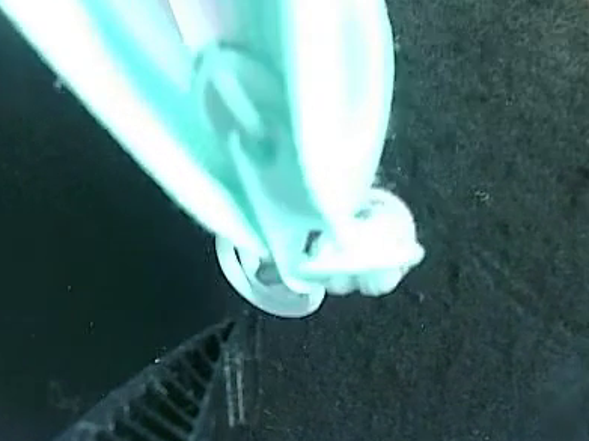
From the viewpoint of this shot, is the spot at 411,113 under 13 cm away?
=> Nope.
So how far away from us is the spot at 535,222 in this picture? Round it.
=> 27 cm.
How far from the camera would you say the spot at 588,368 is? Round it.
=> 27 cm.
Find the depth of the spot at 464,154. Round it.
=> 27 cm.
